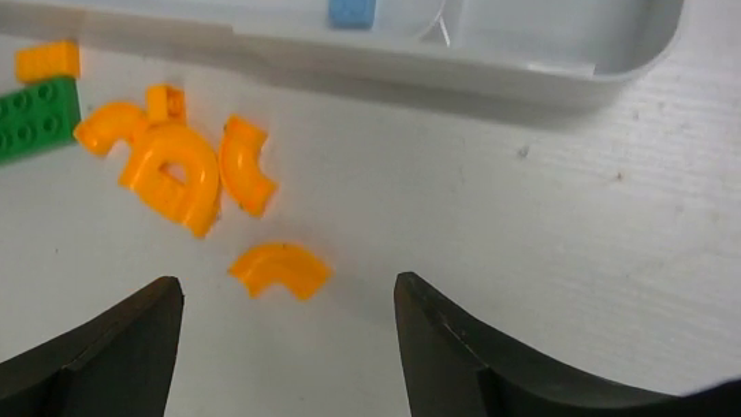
Which direction, right or left, gets the green plastic brick @ column 28, row 122 over to the orange curved lego @ column 265, row 265?
Right
To end up at the tray @ column 559, row 28, should the orange curved lego @ column 265, row 265 be nudged left or right?
Right
Answer down or up: on screen, which way is the tray @ column 559, row 28 from the orange curved lego @ column 265, row 265?
Up
What vertical direction in the picture is the tray @ column 559, row 28 from the green plastic brick @ column 28, row 122, up or down?
Up
Will the fingertips stop short of the tray @ column 559, row 28 if the gripper is pushed forward 4 cm? Reply YES or NO.
YES
